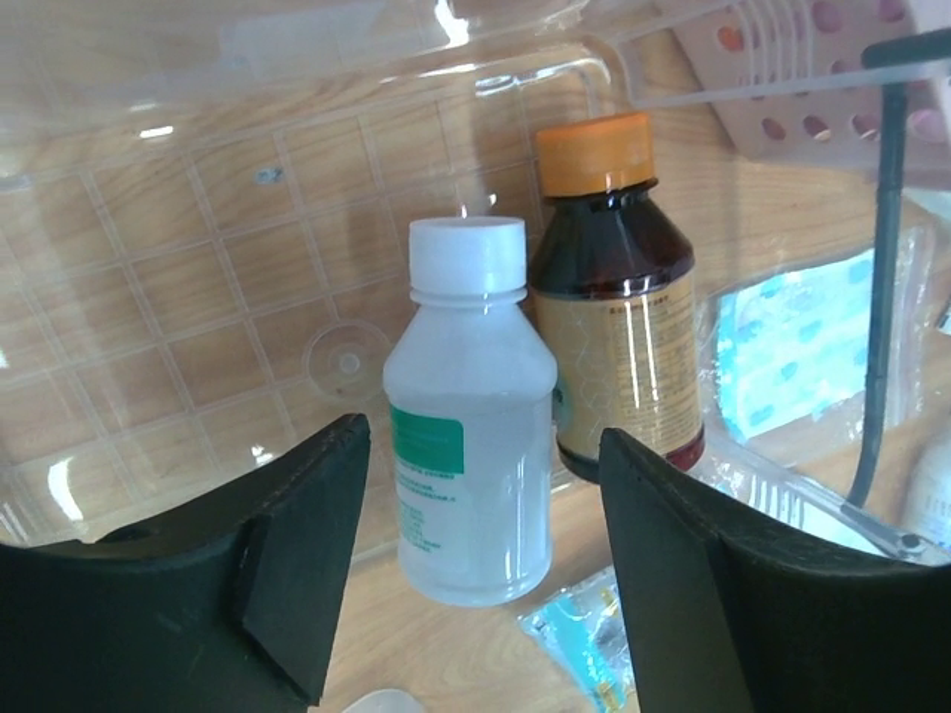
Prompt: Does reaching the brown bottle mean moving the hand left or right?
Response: right

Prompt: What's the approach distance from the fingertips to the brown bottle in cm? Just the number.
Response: 3.3

